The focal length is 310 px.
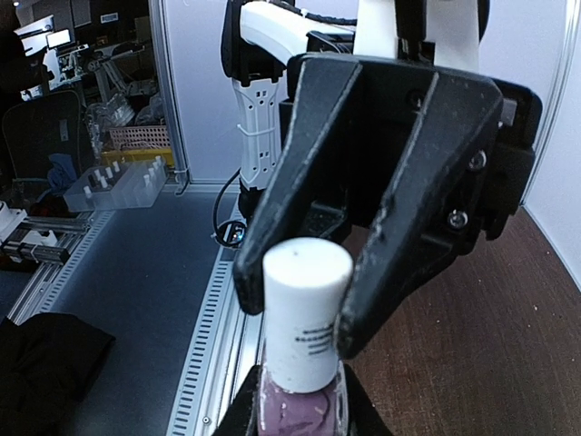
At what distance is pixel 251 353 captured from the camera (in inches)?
17.44

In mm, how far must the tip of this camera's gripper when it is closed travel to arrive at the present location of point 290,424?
34

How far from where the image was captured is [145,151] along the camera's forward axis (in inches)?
33.64

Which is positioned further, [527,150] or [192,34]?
[192,34]

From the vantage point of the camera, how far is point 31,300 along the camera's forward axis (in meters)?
0.483

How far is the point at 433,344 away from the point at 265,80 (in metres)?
0.495

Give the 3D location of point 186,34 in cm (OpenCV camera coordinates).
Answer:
(-24.9, -41.9, 59.6)

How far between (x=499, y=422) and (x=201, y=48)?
92.4cm

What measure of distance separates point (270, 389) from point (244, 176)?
19.35 inches

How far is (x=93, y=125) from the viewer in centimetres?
80.8

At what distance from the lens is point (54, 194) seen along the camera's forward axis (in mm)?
991

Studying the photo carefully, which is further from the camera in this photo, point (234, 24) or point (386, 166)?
point (234, 24)

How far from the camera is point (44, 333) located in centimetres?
37.8

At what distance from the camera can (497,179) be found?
0.101m

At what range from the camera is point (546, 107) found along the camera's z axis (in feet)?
2.037

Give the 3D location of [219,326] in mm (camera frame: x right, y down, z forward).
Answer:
(-126, 185, 482)

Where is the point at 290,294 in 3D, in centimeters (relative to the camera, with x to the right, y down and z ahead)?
(-0.1, 1.3, 4.8)

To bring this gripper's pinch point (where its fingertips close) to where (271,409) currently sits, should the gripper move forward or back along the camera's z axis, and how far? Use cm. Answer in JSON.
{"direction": "back", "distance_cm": 2.6}

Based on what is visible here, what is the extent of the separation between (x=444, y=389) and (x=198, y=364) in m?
0.380

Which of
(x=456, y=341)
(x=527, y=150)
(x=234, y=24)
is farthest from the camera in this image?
(x=456, y=341)

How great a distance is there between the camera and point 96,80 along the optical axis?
1043 millimetres

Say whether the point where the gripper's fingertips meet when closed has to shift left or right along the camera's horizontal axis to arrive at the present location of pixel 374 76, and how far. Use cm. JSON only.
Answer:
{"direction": "right", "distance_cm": 2.4}

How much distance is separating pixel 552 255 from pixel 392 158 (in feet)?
2.599

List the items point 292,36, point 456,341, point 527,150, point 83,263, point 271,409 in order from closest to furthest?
point 271,409, point 527,150, point 292,36, point 456,341, point 83,263

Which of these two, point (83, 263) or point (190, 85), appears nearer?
point (83, 263)

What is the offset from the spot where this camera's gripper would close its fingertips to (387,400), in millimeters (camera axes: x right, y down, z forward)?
(132, 211, 285)

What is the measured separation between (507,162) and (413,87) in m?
0.048
